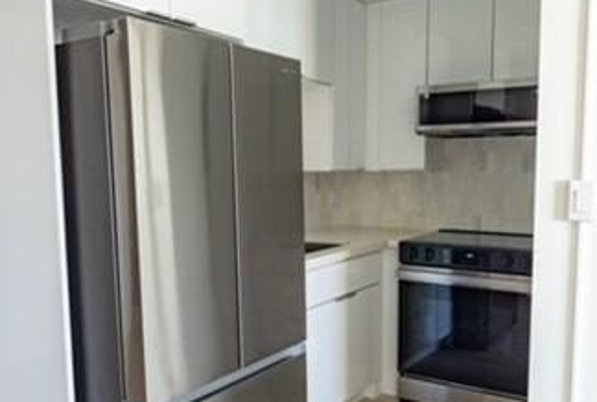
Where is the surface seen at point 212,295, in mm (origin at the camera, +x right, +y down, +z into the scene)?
(-255, 288, 1731)

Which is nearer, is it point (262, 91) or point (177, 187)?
point (177, 187)

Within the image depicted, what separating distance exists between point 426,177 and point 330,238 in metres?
0.81

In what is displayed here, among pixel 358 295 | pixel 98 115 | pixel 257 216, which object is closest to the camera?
pixel 98 115

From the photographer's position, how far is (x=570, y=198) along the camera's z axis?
165cm

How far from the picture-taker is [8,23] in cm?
166

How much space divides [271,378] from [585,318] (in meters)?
1.04

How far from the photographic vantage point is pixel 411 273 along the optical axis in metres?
3.12

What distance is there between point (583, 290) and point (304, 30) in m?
1.95

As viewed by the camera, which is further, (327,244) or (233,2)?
(327,244)

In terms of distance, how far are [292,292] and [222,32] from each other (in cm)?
98

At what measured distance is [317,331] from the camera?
2.71m

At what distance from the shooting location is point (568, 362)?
5.52 ft

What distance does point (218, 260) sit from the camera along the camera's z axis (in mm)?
1751

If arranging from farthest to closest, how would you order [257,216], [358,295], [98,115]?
[358,295] > [257,216] > [98,115]

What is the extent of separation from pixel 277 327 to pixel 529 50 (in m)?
2.07

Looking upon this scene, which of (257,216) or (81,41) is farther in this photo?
(257,216)

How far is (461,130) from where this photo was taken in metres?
3.09

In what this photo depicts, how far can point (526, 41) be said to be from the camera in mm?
3055

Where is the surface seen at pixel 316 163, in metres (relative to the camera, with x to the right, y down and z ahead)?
(0.11, -0.21, 3.33)

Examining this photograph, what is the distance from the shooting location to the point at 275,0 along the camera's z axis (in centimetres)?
280

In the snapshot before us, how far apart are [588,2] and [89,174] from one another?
1.46 meters

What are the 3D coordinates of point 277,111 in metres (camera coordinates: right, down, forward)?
(-0.07, -0.30, 2.00)
